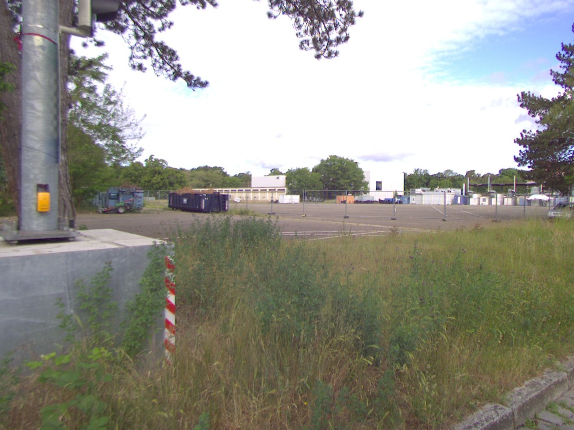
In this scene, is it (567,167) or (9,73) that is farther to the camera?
(567,167)

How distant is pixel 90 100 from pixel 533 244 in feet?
85.9

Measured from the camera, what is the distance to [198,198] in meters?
34.7

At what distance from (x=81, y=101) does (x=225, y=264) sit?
76.5ft

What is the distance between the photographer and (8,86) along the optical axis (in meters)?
6.39

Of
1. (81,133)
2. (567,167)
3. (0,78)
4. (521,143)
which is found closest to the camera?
(0,78)

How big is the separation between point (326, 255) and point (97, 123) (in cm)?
2355

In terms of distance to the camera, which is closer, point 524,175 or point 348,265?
point 348,265

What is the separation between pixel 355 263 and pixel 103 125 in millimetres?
23394

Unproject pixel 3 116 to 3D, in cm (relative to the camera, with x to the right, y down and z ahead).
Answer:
(-360, -121, 557)

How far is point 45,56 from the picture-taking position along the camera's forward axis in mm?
3031

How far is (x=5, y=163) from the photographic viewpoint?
5.75 metres

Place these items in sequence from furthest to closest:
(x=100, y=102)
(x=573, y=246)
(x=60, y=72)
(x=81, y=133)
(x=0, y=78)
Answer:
(x=100, y=102), (x=81, y=133), (x=573, y=246), (x=0, y=78), (x=60, y=72)

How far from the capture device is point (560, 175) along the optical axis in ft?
102

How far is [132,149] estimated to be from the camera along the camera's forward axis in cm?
2644

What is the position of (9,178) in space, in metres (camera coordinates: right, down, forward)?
(-4.01, -0.51, 6.36)

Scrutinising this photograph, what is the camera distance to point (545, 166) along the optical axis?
36051 millimetres

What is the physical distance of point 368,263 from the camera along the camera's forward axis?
22.9 feet

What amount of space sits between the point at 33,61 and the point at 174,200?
36.4m

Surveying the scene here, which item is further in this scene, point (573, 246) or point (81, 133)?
point (81, 133)

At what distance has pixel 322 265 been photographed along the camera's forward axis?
23.1 feet

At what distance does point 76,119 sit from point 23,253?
28.3 metres

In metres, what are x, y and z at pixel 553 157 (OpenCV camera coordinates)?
(20.57, -4.27, 30.99)
